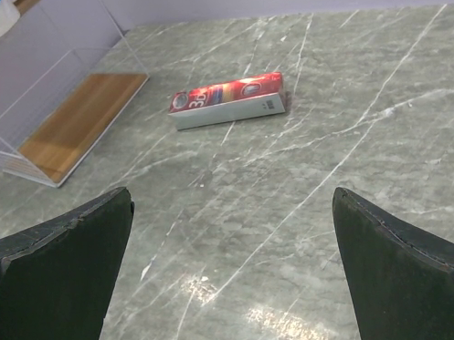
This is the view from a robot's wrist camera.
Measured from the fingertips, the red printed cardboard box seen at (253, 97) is 41.9 cm away.
